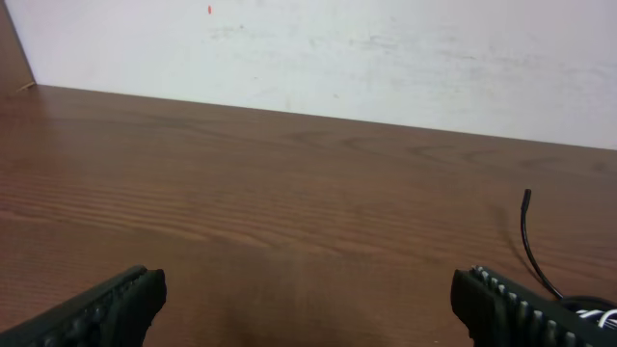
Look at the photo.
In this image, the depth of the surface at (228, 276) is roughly 285 millimeters.
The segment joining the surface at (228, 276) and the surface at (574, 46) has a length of 653 millimeters.
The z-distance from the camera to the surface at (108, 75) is 592 millimeters.
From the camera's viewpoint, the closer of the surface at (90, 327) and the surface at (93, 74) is the surface at (90, 327).
